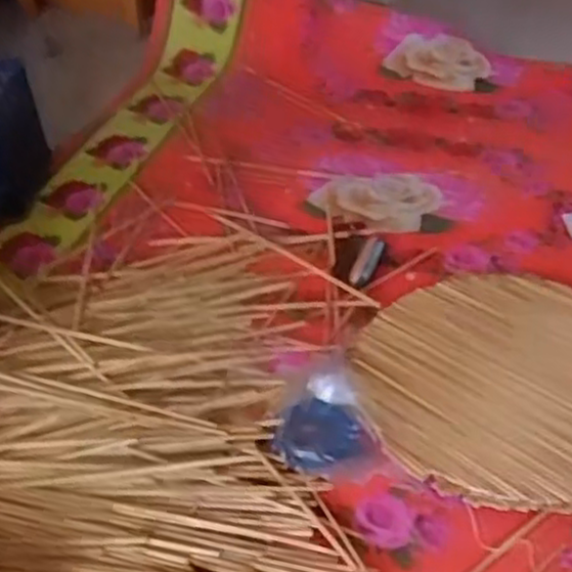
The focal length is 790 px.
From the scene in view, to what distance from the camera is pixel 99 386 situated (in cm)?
139.7

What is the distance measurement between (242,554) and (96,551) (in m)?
0.227

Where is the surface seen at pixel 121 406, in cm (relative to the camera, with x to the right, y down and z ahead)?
(-28.9, 21.2, 137.0)

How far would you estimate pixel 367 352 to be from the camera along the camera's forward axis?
143.3 centimetres

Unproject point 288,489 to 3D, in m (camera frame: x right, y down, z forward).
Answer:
(0.003, 0.331, 1.257)

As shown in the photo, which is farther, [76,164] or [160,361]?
[76,164]

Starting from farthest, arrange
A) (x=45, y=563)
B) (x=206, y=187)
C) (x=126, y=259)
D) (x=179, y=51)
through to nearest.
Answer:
1. (x=179, y=51)
2. (x=206, y=187)
3. (x=126, y=259)
4. (x=45, y=563)

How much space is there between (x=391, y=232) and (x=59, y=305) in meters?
0.703

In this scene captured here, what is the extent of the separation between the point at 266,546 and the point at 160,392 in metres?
0.348

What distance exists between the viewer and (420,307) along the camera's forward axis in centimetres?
151.7

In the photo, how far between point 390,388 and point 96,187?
0.909 m

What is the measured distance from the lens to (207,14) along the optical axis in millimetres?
2082

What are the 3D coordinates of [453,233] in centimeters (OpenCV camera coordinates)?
(36.0, -11.1, 169.5)

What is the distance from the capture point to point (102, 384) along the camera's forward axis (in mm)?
1400

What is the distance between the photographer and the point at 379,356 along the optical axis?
1.423 metres

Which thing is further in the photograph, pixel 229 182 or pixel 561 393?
pixel 229 182

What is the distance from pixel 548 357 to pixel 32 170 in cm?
121.9

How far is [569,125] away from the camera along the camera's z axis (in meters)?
1.857

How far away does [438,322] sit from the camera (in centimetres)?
147.9

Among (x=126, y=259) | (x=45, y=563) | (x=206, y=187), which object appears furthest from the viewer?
(x=206, y=187)

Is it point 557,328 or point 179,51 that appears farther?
point 179,51

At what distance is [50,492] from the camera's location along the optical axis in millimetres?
1272

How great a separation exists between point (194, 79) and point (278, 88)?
0.226 meters
